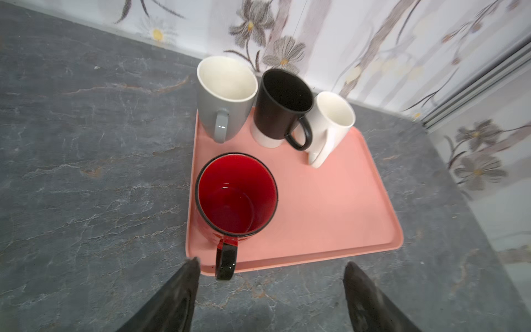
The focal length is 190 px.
Which direction, right or left, takes the gripper closer to the red mug at (x=236, y=191)?
Answer:
left
Moving the white mug at (x=323, y=116) horizontally to reach the red mug at (x=236, y=191): right or left?
Answer:
left
hey, is the pink tray at (x=334, y=219) to the right of the gripper right now?
Answer:
yes
Considering only the vertical axis of the image, is the white mug at (x=323, y=116) down or up from the red mug at (x=236, y=191)?
Answer:
up
For reaching the pink tray at (x=334, y=219), does the white mug at (x=323, y=116) go up or down in the picture?
Answer:
down
